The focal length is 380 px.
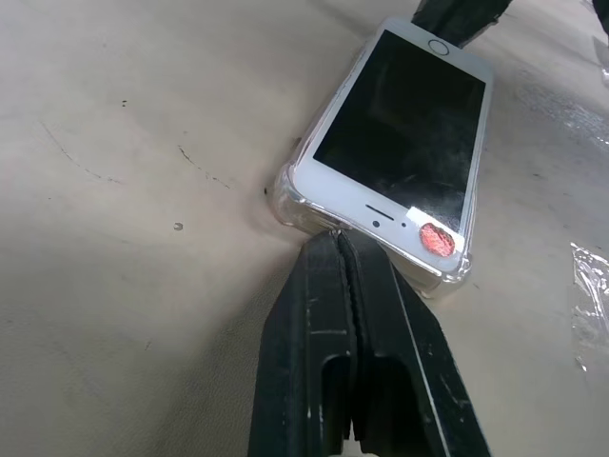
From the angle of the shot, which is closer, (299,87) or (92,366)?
(92,366)

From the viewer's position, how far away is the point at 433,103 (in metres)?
0.14

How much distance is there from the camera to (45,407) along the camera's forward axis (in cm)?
6.9

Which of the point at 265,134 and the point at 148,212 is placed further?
the point at 265,134

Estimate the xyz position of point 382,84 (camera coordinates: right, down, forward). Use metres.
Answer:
(0.028, -0.052, 0.134)

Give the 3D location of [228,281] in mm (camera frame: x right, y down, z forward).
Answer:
(-19, 13, 92)

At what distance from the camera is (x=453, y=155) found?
0.13 meters

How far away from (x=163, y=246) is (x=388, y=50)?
0.382ft

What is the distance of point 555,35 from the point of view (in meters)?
0.29

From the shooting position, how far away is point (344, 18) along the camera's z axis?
179 millimetres

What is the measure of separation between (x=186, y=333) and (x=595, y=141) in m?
0.23

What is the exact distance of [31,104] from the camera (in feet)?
0.33

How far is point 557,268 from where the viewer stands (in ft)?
0.43

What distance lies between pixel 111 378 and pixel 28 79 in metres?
0.09

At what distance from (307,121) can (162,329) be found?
0.275 ft

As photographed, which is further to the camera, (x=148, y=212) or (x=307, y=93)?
(x=307, y=93)

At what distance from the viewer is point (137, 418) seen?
2.86 inches

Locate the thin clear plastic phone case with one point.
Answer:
[286, 205]
